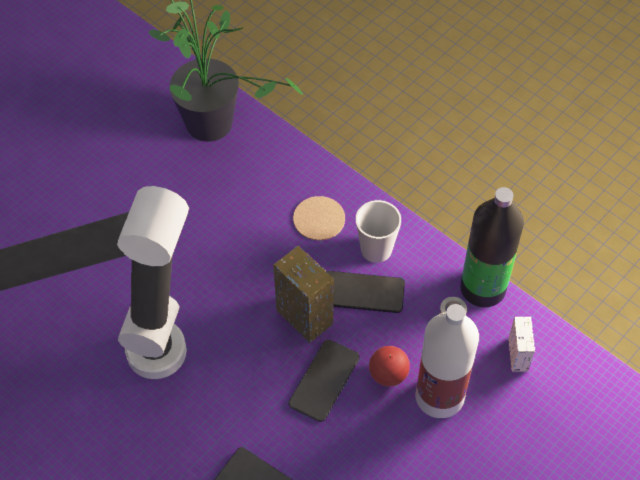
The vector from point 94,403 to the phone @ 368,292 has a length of 0.5 m.
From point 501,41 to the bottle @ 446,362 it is 1.8 m.
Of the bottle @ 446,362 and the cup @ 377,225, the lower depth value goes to the bottle.
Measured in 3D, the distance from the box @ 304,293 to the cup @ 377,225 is 0.3 m.
